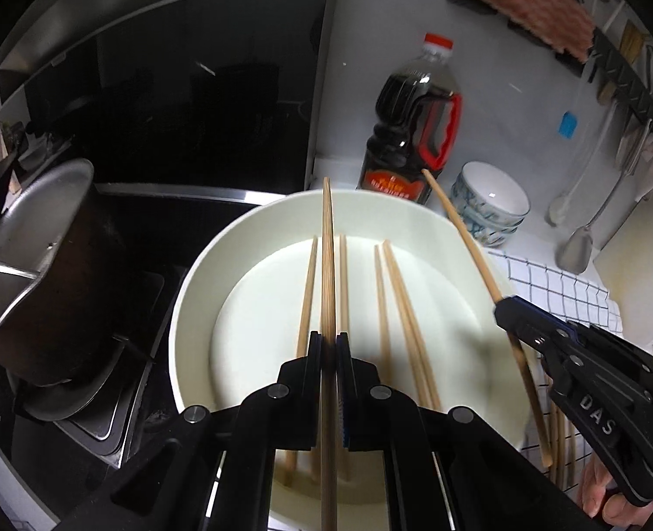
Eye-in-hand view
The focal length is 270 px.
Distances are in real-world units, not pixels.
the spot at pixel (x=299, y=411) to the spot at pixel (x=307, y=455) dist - 5 inches
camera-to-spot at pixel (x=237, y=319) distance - 9 inches
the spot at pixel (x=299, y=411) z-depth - 3 inches
